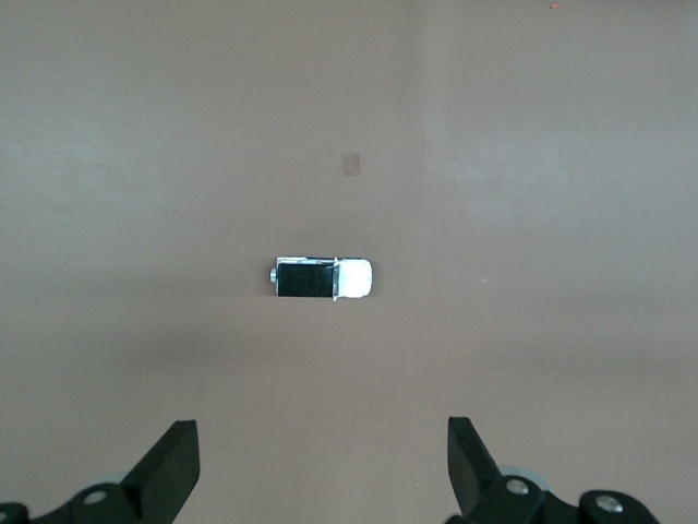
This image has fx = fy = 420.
Input: How far does the spot at pixel (156, 421) sit from the white jeep toy at (322, 277)? Round it.
Output: About 13 in apart.
Input: What is the distance between the spot at pixel (586, 95) and the spot at pixel (321, 500), measured point to point? Round it.
Output: Straight line: 27 in.
Input: Estimate depth: the white jeep toy at (322, 277). Round it.
Output: Estimated at 21 in.
Input: Checking: how far is the spot at pixel (471, 32) from my camera right now? Round it.
Output: It's roughly 22 in from the lens.
Input: What's the distance to the spot at pixel (586, 95) from the camera position? Round it.
Output: I'd say 22 in.
Input: What's the as-the-crow-flies distance from the spot at pixel (374, 454) to the spot at pixel (471, 32)? Round it.
Output: I'd say 24 in.
Input: The spot at pixel (461, 381) — depth? Round it.
Output: Approximately 24 in.
Input: Does the spot at pixel (321, 500) appear closer to the camera than the spot at pixel (178, 443) in this picture? (yes/no)
Output: no
